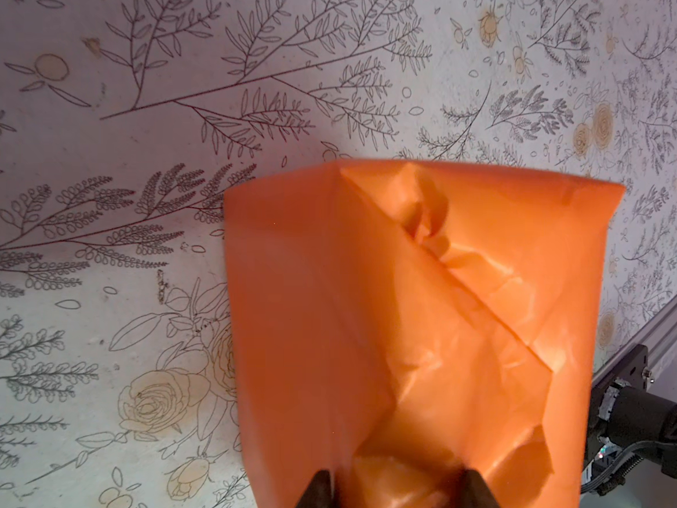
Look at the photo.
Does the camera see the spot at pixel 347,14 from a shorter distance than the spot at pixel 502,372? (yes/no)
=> no
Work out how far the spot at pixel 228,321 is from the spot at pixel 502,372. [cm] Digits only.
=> 13.4
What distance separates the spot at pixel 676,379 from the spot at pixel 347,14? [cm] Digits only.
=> 65.7
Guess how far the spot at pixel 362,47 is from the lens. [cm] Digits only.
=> 20.2
